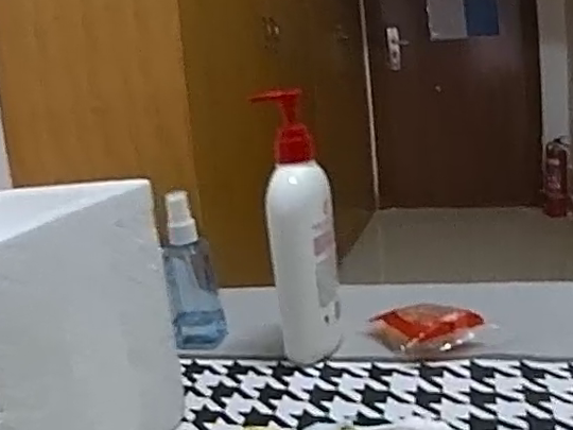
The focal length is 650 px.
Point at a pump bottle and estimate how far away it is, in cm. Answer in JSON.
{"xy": [302, 253], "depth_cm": 45.5}
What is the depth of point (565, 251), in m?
3.033
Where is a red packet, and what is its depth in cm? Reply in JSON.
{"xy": [427, 327], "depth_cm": 47.2}
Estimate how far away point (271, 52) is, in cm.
206.0
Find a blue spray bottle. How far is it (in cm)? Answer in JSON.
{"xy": [191, 285], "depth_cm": 52.2}
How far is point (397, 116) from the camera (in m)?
3.825
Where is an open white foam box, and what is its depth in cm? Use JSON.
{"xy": [0, 348], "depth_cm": 26.8}
